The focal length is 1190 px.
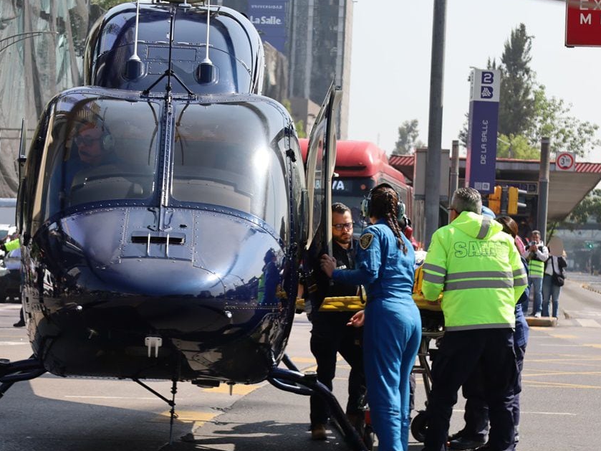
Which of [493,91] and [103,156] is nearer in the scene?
[103,156]

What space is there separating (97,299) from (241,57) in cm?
361

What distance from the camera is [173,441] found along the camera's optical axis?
839 cm

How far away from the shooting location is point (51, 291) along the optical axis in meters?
6.64

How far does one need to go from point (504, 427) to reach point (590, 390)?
5477 millimetres

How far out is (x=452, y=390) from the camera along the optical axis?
735 centimetres

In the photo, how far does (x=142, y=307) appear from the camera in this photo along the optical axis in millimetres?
6256

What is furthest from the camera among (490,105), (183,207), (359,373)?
(490,105)

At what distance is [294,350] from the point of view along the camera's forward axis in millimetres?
16456

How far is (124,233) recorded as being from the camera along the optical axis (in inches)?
263

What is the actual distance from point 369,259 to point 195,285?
1099 mm

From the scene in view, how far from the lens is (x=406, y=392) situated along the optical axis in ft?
22.9

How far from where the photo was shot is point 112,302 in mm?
6288

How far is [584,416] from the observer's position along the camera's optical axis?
1042 centimetres

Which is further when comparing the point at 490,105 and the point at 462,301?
the point at 490,105

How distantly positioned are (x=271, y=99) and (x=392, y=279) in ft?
6.95

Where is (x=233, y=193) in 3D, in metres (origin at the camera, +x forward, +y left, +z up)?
(7.25, 0.41, 0.20)

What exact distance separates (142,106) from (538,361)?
9678 millimetres

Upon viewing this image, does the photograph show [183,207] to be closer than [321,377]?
Yes

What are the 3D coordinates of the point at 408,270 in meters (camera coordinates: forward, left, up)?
(7.08, -0.64, -0.27)

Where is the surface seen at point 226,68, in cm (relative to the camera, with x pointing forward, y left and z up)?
(913, 57, 121)

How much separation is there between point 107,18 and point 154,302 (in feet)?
14.5

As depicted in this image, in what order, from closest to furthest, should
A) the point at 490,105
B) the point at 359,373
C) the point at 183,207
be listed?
the point at 183,207, the point at 359,373, the point at 490,105
